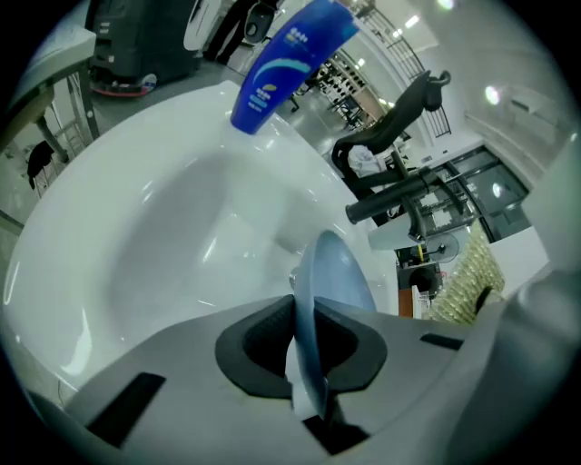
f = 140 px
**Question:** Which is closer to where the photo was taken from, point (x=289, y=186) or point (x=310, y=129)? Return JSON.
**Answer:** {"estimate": "point (x=289, y=186)"}

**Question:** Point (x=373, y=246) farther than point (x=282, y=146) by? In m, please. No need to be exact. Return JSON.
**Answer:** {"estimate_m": 0.12}

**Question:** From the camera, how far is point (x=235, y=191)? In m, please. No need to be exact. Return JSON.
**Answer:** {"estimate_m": 0.17}

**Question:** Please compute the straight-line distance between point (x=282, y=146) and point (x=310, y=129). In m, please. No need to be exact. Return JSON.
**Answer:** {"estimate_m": 1.82}

